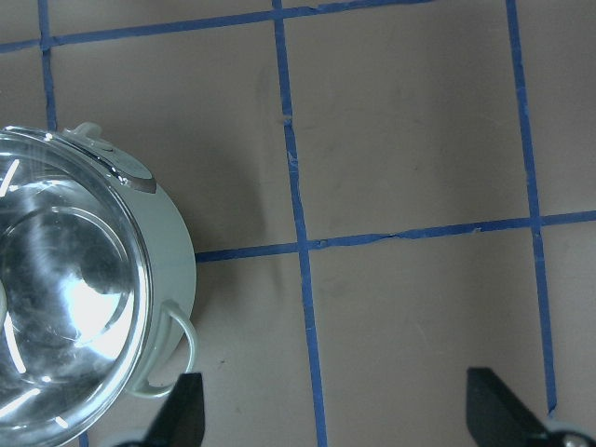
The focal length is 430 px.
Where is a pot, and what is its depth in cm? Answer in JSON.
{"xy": [172, 270], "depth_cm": 34.9}
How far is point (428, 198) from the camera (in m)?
0.430
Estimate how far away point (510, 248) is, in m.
0.429
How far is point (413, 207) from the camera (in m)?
0.431
